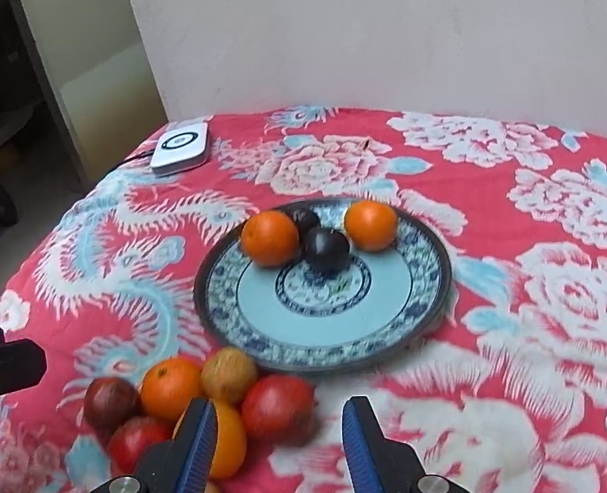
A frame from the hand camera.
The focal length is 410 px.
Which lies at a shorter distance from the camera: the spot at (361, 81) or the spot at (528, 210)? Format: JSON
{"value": "spot at (528, 210)"}
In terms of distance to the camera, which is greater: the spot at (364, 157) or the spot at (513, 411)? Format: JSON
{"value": "spot at (364, 157)"}
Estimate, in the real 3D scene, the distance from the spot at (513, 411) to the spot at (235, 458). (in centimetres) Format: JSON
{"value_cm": 12.7}
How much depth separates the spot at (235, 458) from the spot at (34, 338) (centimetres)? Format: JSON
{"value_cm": 9.6}
